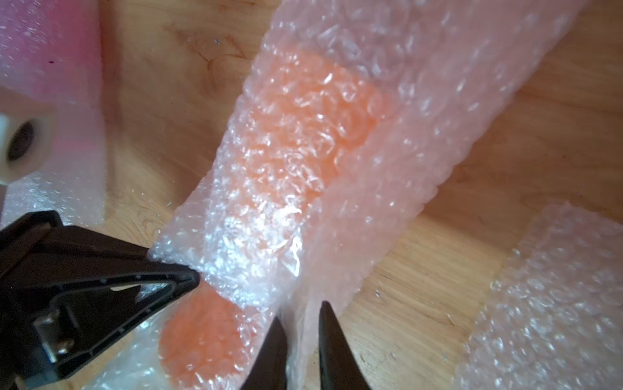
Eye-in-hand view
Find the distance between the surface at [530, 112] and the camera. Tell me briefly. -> Maybe 4.7 in.
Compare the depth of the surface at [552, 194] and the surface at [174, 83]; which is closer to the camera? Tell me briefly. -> The closer one is the surface at [552, 194].
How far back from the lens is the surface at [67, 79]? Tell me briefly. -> The depth is 10.2 in.
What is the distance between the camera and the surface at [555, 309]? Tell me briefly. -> Somewhere near 4.5 in.
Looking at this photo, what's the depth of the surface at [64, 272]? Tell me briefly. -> The depth is 4.8 in.
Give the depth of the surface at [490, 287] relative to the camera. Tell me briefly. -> About 4.9 in.
